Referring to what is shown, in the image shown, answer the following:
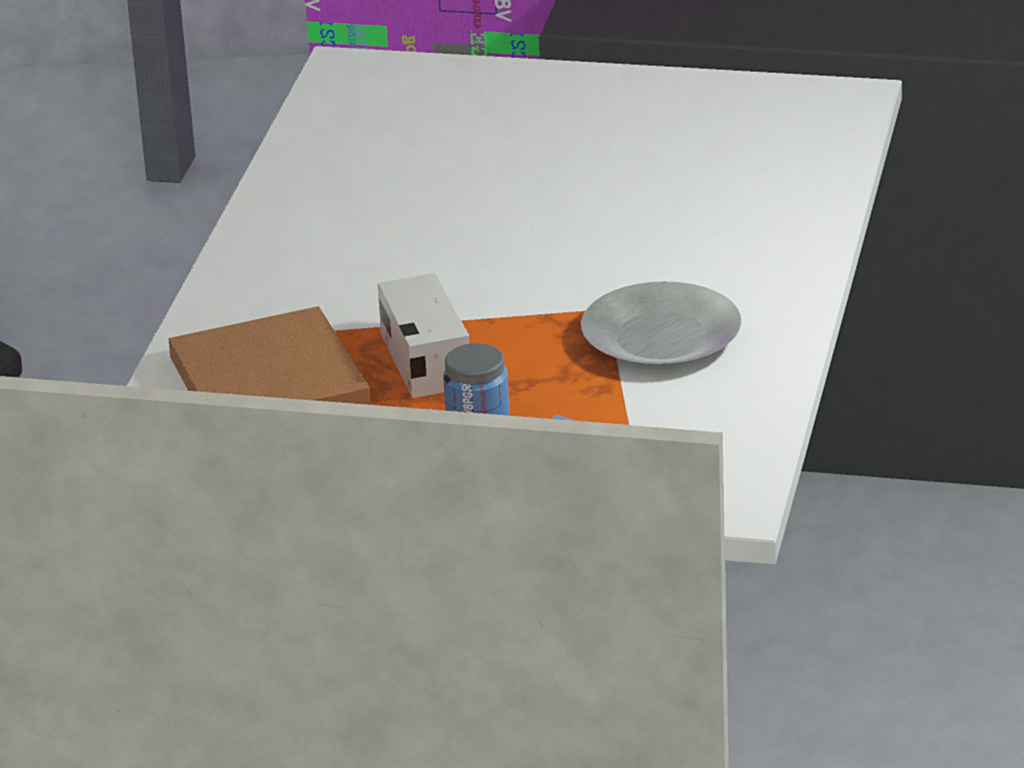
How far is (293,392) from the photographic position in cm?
406.5

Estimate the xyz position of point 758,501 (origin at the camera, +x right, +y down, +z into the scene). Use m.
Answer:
(0.249, 0.118, 3.900)

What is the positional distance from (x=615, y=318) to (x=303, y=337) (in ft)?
1.114

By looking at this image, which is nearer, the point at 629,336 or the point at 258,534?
the point at 258,534

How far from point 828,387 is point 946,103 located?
19.52 inches

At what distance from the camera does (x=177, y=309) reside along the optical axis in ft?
14.024

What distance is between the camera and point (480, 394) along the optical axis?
3.956m

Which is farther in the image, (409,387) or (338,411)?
(409,387)

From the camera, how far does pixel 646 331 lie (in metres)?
4.182

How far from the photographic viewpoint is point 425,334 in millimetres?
4077

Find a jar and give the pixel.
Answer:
[476,380]

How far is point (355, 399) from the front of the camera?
407.0 centimetres

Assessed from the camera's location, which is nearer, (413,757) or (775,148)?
(413,757)

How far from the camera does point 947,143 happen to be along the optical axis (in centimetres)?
528.6

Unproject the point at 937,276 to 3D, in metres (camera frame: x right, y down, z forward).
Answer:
(0.594, -0.150, 5.399)

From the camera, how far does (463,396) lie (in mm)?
3959

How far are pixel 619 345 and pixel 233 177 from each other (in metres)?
2.388

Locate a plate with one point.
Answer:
[661, 322]

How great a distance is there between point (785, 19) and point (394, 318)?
139.5cm
